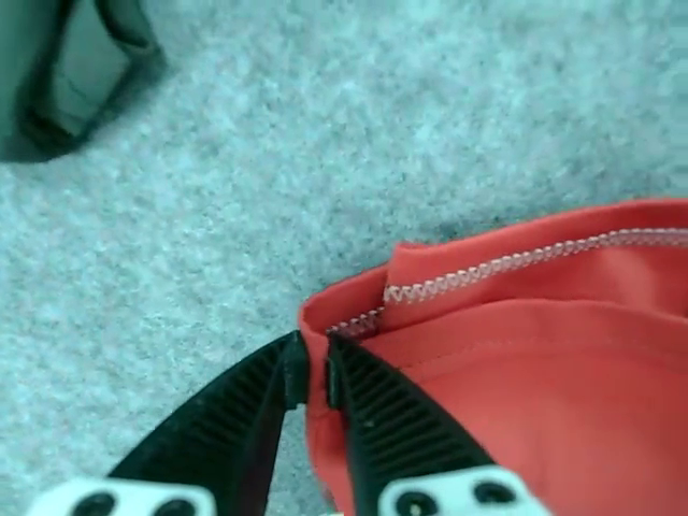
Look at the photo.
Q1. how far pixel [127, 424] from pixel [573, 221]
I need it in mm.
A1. About 135 millimetres.

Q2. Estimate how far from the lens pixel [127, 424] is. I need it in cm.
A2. About 14.7 centimetres.

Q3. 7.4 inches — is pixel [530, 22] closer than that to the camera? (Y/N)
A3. Y.

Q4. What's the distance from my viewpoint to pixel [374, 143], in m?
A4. About 0.110 metres.

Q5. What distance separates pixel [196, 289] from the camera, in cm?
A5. About 12.7 centimetres.

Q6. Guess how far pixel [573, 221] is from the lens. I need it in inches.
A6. About 4.5 inches.

